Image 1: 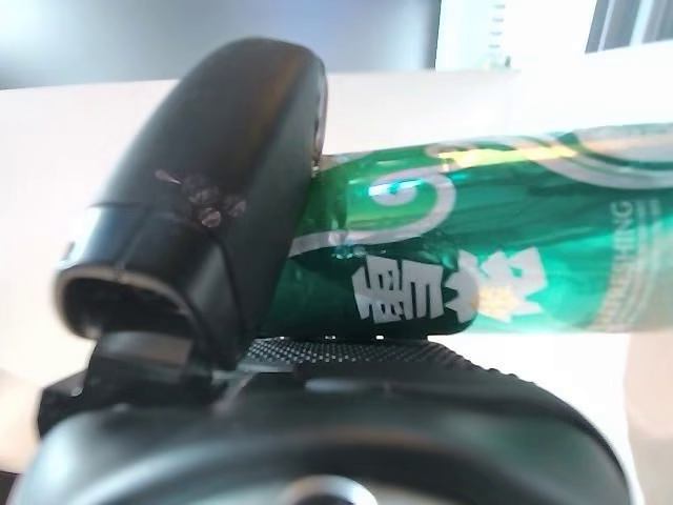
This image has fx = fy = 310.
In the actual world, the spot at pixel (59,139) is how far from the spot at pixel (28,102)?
3.8cm

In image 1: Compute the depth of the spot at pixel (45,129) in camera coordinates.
29.1cm

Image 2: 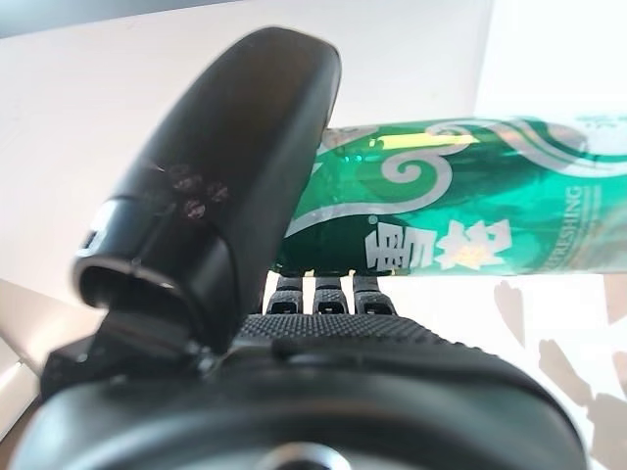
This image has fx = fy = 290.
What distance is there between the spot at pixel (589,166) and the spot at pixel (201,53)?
29.1cm

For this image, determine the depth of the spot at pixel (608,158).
9.2cm

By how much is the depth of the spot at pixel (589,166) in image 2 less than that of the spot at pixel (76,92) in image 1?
18.8cm

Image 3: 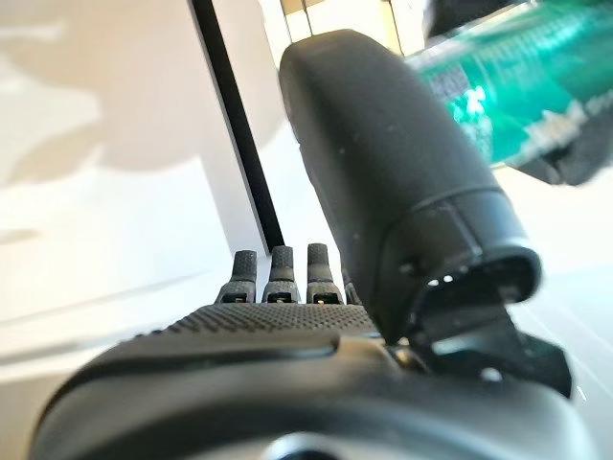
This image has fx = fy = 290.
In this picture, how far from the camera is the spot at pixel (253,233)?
30.7cm

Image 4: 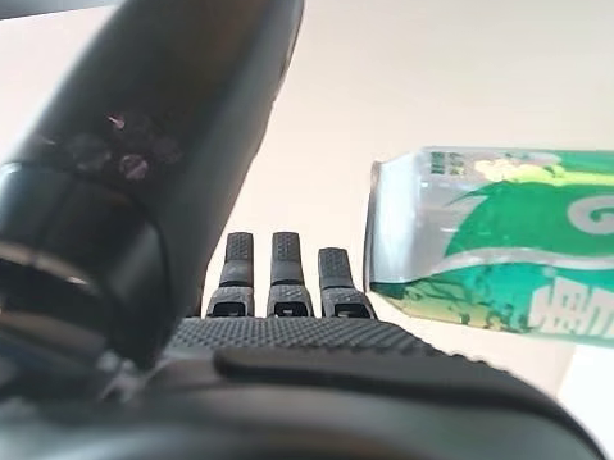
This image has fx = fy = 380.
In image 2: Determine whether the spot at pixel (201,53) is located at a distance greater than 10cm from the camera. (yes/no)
yes

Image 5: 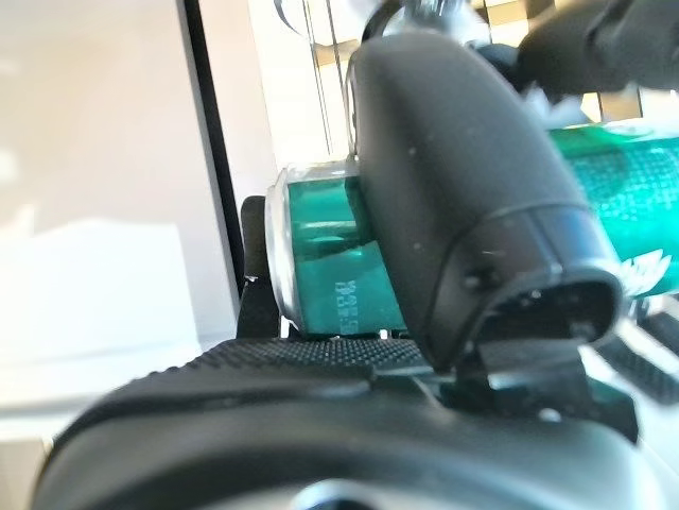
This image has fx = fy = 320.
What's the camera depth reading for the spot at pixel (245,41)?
24.8cm

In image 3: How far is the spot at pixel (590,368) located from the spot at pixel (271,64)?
47.4cm

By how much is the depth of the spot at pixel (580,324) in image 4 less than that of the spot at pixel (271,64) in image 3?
14.8cm

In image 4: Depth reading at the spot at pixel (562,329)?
12.5cm

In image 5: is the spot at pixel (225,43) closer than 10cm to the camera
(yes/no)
no

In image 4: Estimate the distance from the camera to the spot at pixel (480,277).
12.1cm

